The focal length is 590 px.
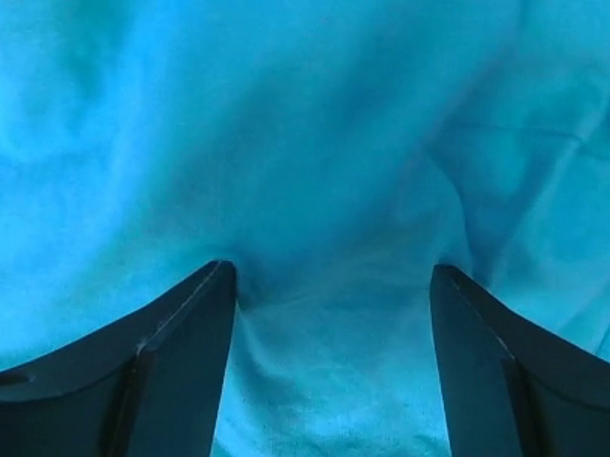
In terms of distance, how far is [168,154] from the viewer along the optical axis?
5.40 inches

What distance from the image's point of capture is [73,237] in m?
0.147

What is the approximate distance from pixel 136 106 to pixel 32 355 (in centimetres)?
7.2

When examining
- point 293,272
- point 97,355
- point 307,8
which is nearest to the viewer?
point 97,355

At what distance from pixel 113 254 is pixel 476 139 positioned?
9.1 cm

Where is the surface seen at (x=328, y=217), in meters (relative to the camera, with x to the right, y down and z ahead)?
(0.006, -0.003, 0.142)

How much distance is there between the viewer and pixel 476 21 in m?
0.127

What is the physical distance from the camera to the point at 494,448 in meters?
0.090

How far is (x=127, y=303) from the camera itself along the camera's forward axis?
0.153 metres

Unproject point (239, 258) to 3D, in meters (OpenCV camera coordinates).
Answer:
(-0.016, 0.007, 0.147)

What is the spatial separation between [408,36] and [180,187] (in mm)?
63

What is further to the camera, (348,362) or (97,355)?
(348,362)

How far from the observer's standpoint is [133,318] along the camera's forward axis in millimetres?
105

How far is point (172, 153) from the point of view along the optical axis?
0.137 m

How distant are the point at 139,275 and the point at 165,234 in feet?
0.044

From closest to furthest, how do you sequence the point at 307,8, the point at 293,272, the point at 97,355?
the point at 97,355 → the point at 307,8 → the point at 293,272

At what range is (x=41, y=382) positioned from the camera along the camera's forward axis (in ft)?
0.244

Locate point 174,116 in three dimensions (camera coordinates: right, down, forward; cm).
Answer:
(-2.9, -2.5, 13.4)

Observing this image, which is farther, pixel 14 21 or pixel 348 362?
pixel 348 362

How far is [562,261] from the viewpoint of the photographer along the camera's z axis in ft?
0.466

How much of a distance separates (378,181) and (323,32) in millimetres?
36

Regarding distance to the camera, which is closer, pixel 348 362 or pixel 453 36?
pixel 453 36

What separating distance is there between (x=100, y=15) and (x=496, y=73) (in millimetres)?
90
